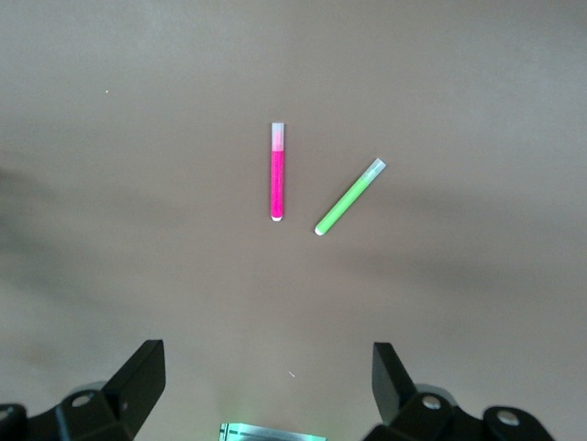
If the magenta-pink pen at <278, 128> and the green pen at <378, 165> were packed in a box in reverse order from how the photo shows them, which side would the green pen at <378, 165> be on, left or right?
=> Left
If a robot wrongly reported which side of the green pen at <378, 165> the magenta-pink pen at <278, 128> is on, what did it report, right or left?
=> Right
